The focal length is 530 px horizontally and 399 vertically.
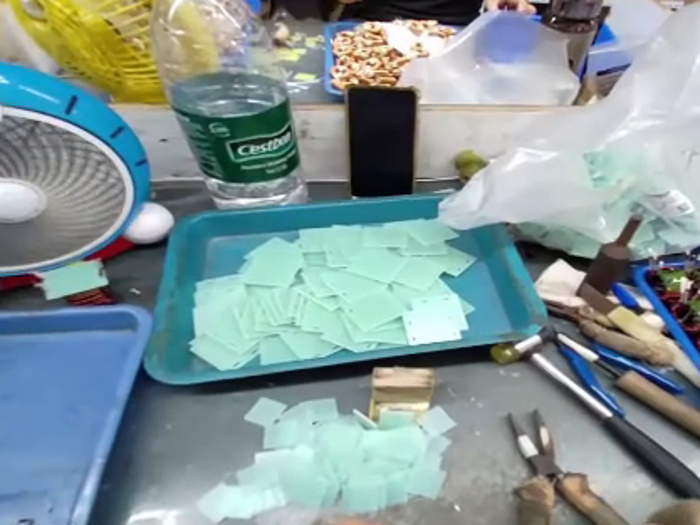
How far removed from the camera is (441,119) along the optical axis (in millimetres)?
590

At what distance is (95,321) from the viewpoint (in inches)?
19.63

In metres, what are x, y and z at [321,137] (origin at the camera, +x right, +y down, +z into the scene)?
(-0.025, -0.184, 0.613)

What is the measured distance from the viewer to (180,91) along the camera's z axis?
19.29 inches

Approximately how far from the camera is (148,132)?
0.64 m

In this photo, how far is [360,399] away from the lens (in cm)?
44.6

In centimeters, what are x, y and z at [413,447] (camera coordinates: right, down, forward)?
(5.2, 19.2, 40.4)

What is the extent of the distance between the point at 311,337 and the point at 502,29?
0.47 m

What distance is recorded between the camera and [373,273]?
1.732 feet

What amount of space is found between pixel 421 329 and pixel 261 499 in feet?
0.69

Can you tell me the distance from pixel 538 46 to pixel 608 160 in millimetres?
182

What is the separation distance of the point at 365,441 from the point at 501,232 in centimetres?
29.3

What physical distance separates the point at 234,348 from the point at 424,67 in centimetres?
47.0

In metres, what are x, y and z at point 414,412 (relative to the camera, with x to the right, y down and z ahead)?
(0.055, 0.164, 0.428)

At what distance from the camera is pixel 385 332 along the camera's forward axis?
0.48m

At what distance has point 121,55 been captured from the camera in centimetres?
65.1

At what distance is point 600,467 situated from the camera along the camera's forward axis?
389 mm
